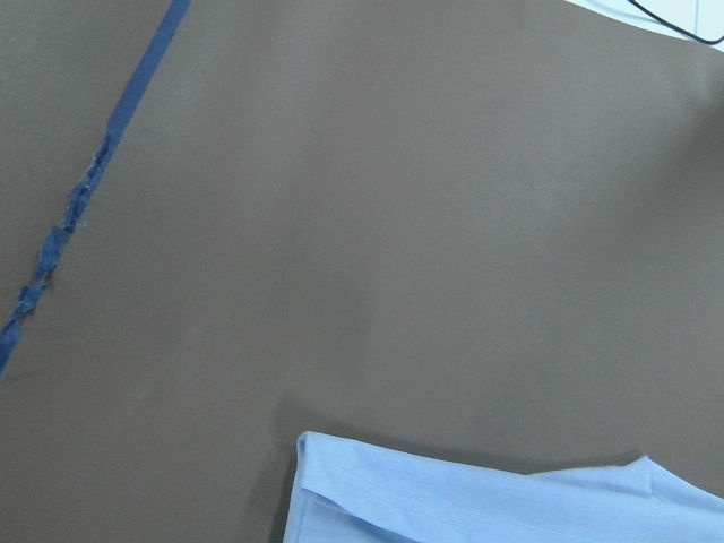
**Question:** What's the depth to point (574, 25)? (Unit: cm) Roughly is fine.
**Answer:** approximately 36 cm

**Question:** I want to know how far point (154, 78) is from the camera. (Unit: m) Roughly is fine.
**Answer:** approximately 0.29 m

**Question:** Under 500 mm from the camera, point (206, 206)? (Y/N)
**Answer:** Y

